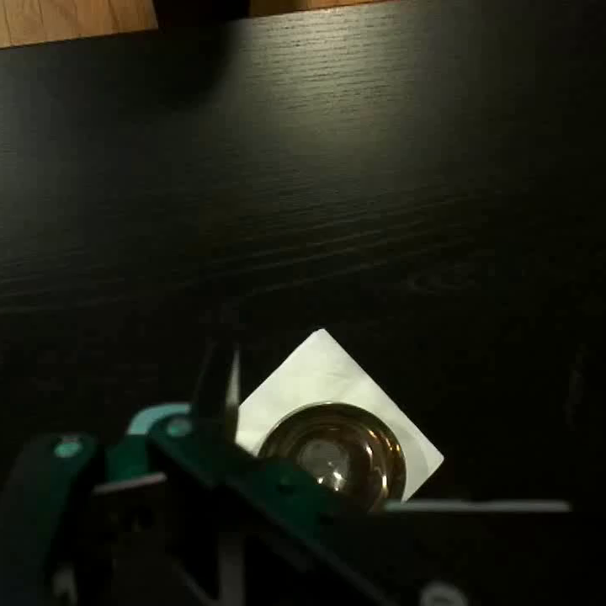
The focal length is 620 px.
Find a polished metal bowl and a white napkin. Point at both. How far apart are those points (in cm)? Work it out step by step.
Polished metal bowl: at (330, 436), depth ≈ 51.0 cm
White napkin: at (318, 375), depth ≈ 53.2 cm
Difference in the image plane ≈ 4.8 cm
Depth difference = 53.2 - 51.0 = 2.2 cm
Total distance = √(difference in the image plane² + depth difference²) = √(4.8² + 2.2²) = 5.3 cm
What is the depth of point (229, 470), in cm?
9.7
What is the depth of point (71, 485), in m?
0.098
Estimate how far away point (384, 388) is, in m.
0.542
